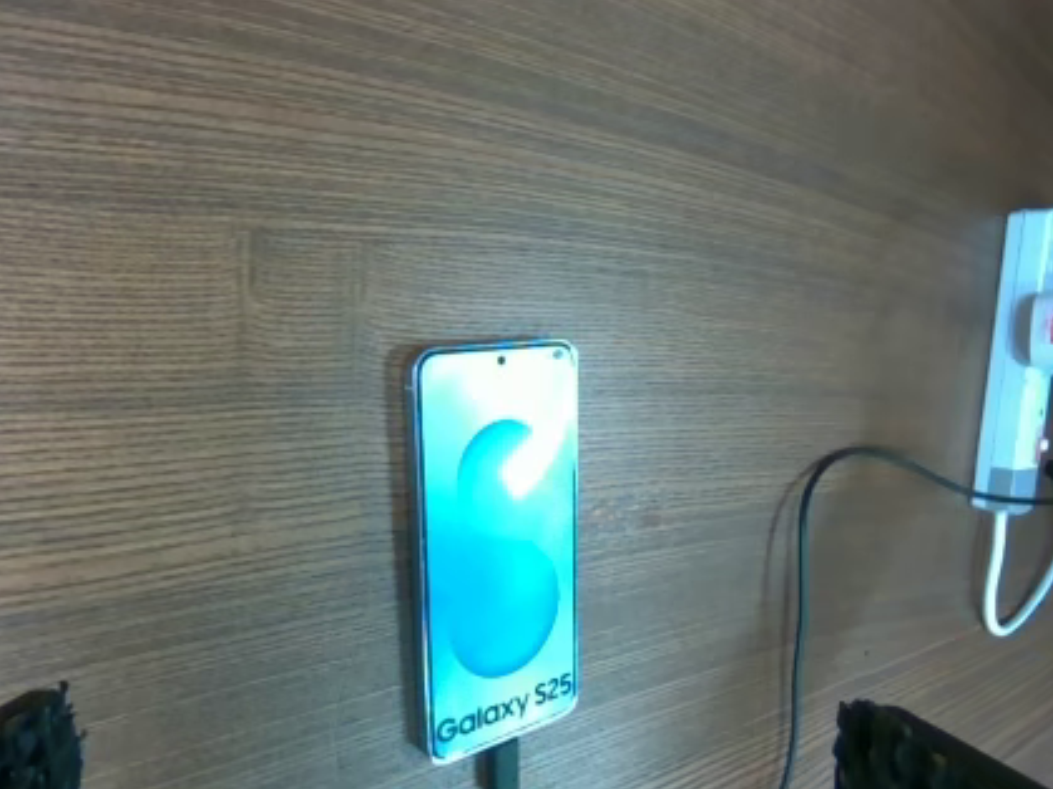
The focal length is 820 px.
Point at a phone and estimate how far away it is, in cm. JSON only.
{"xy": [491, 390], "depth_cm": 27.6}
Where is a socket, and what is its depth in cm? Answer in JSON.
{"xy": [1039, 227], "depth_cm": 52.5}
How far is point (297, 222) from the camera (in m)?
0.237
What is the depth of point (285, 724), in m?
0.254
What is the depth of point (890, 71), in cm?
42.5
